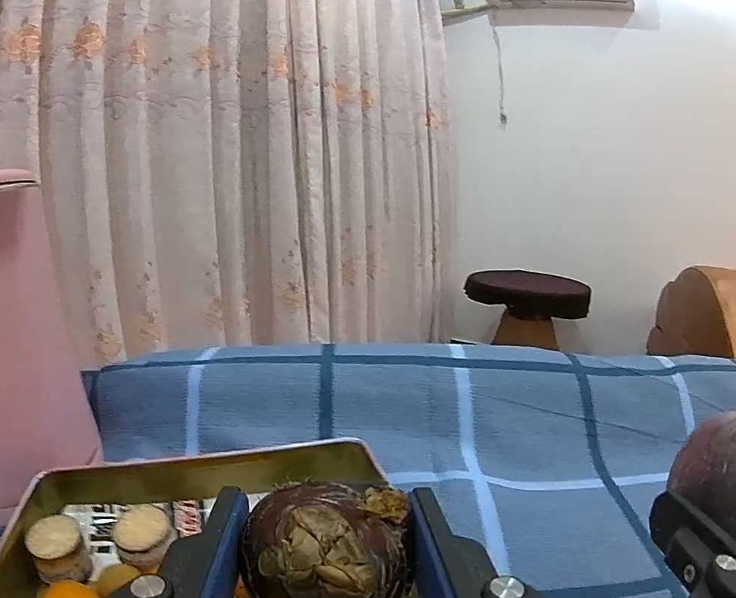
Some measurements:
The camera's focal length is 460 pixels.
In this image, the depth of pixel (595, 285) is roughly 233.4 centimetres.
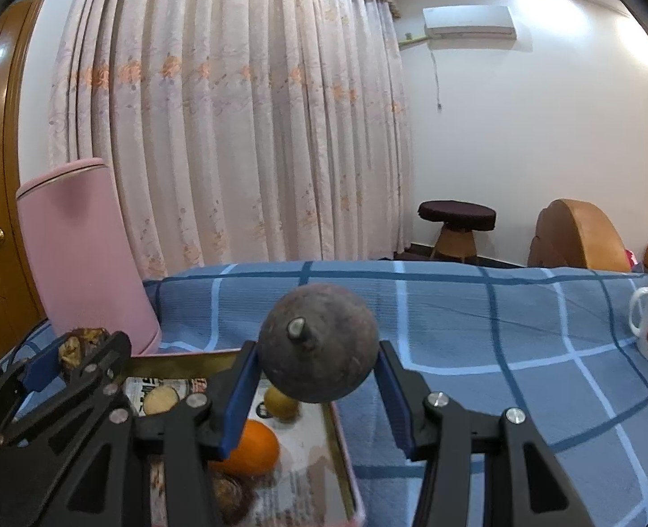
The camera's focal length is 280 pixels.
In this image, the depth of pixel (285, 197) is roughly 129.2 centimetres.
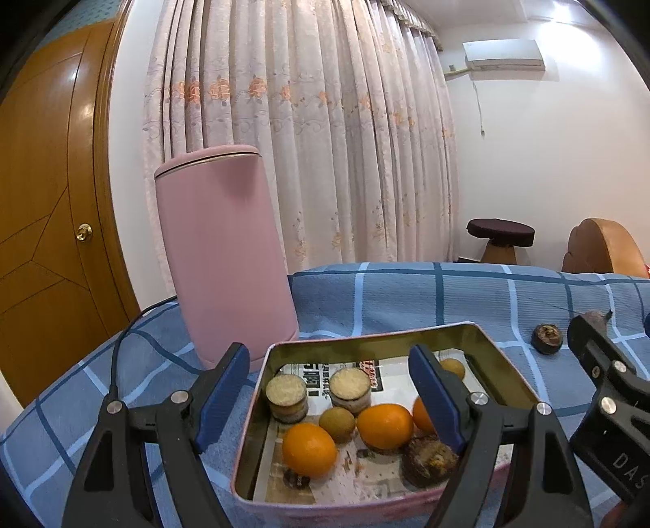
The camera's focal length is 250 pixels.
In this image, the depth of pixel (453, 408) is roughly 6.6 centimetres.
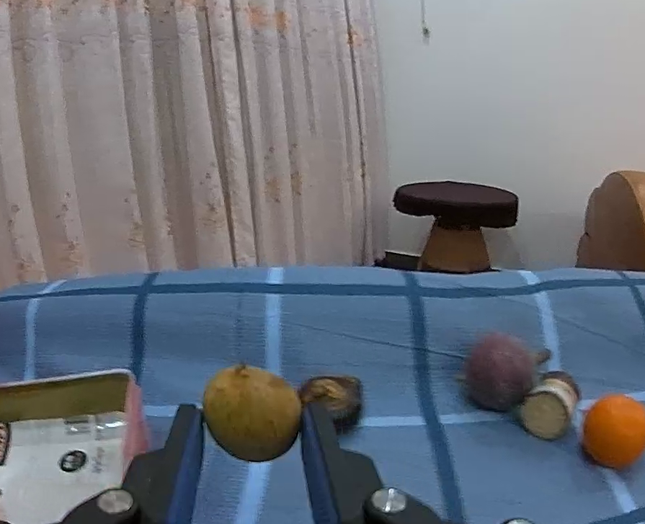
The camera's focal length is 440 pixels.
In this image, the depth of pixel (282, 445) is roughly 11.3 centimetres.
